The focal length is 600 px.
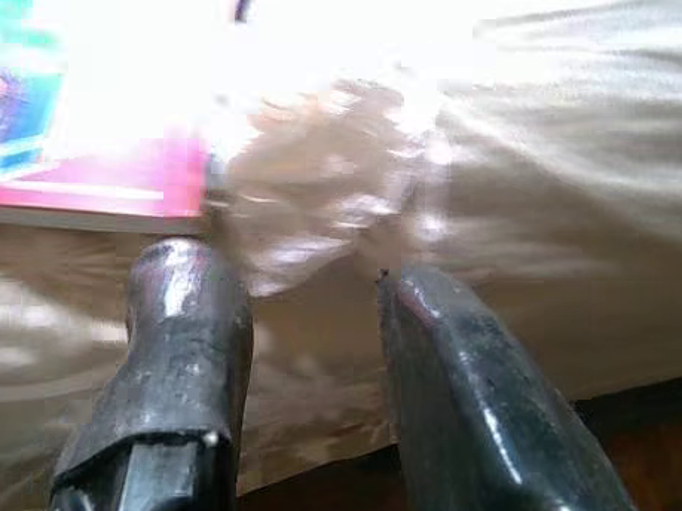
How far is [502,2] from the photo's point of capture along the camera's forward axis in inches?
8.95

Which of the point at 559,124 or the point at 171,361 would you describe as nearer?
the point at 171,361

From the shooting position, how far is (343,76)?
0.681ft

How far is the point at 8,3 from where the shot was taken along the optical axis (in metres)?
0.20

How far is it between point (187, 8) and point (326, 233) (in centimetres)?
9.5

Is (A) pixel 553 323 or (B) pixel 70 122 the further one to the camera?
(A) pixel 553 323

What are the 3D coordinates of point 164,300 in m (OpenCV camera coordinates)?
(-0.023, 0.006, 0.074)

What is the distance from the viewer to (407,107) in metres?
0.21

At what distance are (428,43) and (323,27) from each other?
3.9 cm

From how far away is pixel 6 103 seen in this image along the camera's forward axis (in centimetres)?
18.8

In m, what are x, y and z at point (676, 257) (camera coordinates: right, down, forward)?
(0.126, 0.001, 0.231)

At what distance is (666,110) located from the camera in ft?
0.72

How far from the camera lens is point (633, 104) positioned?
21.8 cm

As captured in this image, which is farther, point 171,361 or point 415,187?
point 415,187

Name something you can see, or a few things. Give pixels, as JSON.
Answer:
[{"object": "crumpled clear plastic wrapper", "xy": [329, 198]}]

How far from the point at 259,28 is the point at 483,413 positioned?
0.605 ft

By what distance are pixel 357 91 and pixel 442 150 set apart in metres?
0.04

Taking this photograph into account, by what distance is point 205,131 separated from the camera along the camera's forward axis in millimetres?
190
